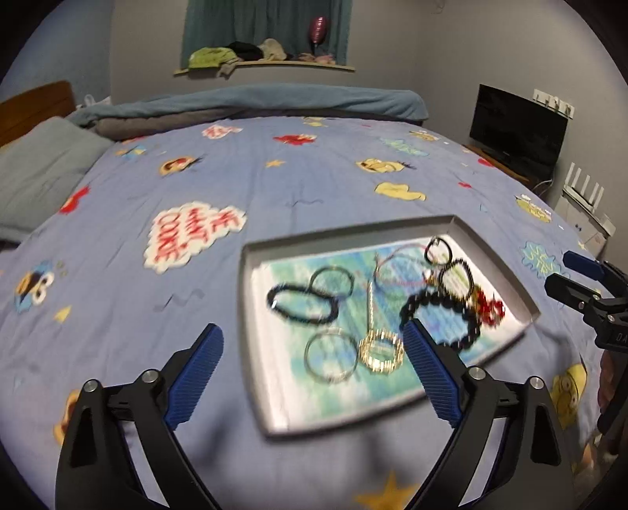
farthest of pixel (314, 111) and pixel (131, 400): Pixel (314, 111).
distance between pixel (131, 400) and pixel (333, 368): 159 millimeters.
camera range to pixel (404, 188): 434 millimeters.
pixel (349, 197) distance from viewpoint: 391 millimeters.
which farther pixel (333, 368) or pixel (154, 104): Pixel (154, 104).
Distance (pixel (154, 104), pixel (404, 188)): 1073 millimeters.
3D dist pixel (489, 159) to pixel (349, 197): 1395 millimeters.
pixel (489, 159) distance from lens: 1137 millimeters.
